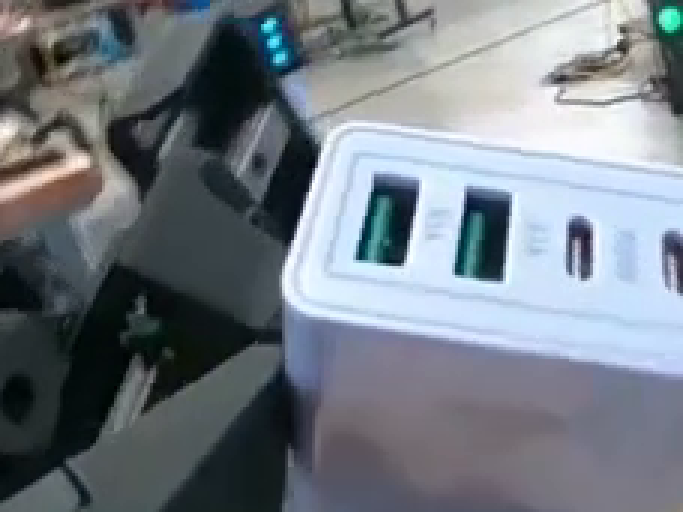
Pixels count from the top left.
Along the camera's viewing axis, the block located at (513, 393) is 9.0 cm out.
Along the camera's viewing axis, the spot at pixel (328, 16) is 547.0 cm out.
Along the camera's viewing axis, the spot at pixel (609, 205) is 9.4 cm out.
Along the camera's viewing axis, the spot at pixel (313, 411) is 9.6 cm out.
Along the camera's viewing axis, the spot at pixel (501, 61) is 489.1 cm out.
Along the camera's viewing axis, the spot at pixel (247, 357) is 10.3 cm out.
